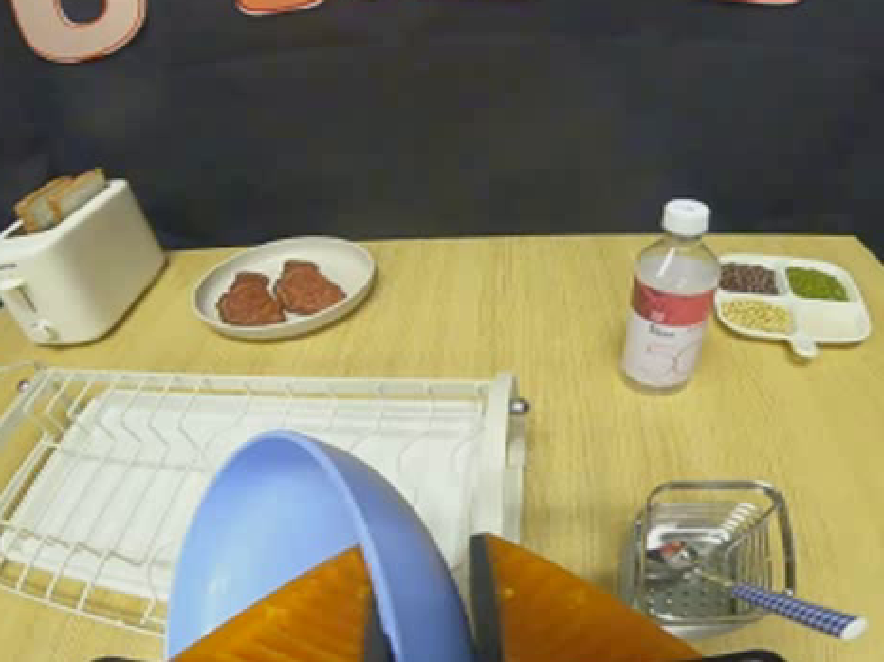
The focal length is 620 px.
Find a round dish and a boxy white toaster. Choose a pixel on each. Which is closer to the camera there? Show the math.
Round dish: pixel (334, 255), depth ~ 67.3 cm
Boxy white toaster: pixel (73, 274), depth ~ 55.4 cm
Comparison: 55.4 < 67.3
Closer to the camera: boxy white toaster
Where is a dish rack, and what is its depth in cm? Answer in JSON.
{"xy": [57, 520], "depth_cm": 41.2}
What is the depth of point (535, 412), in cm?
47.8
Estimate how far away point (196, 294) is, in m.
0.628
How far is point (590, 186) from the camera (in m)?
0.666
